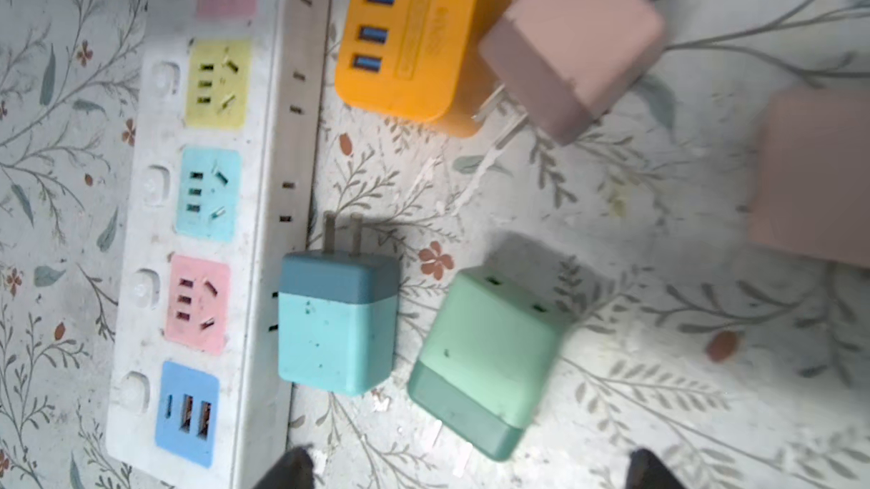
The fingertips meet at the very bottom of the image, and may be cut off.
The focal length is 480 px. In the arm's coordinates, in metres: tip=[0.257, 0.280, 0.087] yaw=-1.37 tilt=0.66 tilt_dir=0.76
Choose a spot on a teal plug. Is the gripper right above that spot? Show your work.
Teal plug: pixel (339, 290)
Going straight down, the gripper lands at: (547, 394)
Gap right in the picture ≈ -0.074 m
Gap up in the picture ≈ 0.027 m
Picture right, in the arm's axes = (cos(yaw), sin(yaw)) = (cos(-1.37), sin(-1.37)) = (0.199, -0.980)
Picture up, in the arm's axes = (-sin(yaw), cos(yaw)) = (0.980, 0.199)
Move = gap right · picture right + gap up · picture up = -0.074 · (0.199, -0.980) + 0.027 · (0.980, 0.199) = (0.012, 0.078) m
New position = tip + move = (0.257, 0.280) + (0.012, 0.078) = (0.269, 0.358) m
Length of the move = √(0.012² + 0.078²) = 0.079 m
Lined up (within 0.02 m)? 0.079 ≥ 0.02, so no
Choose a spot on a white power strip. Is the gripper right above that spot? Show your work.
White power strip: pixel (196, 427)
Going straight down, the gripper lands at: (547, 394)
Gap right in the picture ≈ -0.141 m
Gap up in the picture ≈ -0.026 m
Picture right, in the arm's axes = (cos(yaw), sin(yaw)) = (cos(-1.37), sin(-1.37)) = (0.199, -0.980)
Picture up, in the arm's axes = (-sin(yaw), cos(yaw)) = (0.980, 0.199)
Move = gap right · picture right + gap up · picture up = -0.141 · (0.199, -0.980) + (-0.026) · (0.980, 0.199) = (-0.054, 0.133) m
New position = tip + move = (0.257, 0.280) + (-0.054, 0.133) = (0.203, 0.413) m
Length of the move = √((-0.054)² + 0.133²) = 0.144 m
Lined up (within 0.02 m)? 0.144 ≥ 0.02, so no
